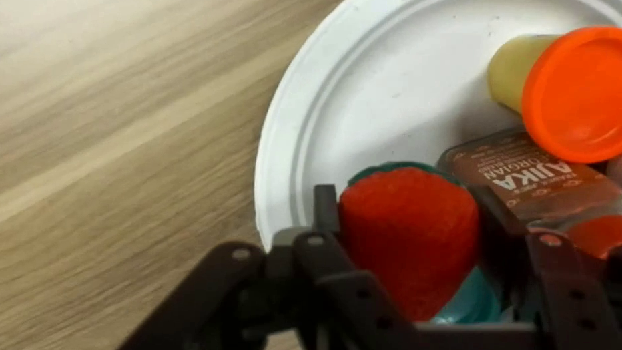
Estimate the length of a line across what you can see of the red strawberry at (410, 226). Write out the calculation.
Real size ≈ 4.4 cm
Edge pixels: (363, 177), (463, 281)
Size in pixels = √((463 - 363)² + (281 - 177)²) = 144 px
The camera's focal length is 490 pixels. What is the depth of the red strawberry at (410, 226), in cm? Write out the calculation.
Depth = focal length × real size / size in pixels = 490 × 4.4 / 144 = 15.0 cm
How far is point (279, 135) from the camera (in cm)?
21.6
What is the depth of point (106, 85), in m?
0.225
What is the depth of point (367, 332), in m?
0.085
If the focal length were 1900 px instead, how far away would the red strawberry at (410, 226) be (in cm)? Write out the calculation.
Depth = focal length × real size / size in pixels = 1900 × 4.4 / 144 = 58.1 cm
